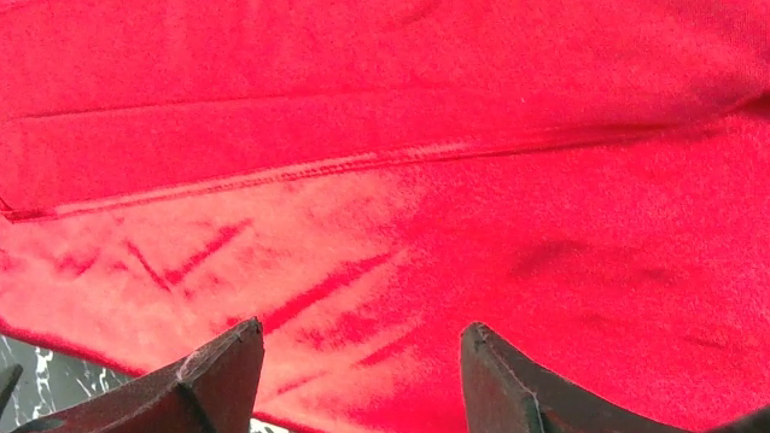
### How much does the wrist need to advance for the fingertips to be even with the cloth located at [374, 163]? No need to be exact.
Along where the gripper points, the separation between its tips and the cloth located at [374, 163] is 11 cm.

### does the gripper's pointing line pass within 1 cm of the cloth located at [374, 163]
no

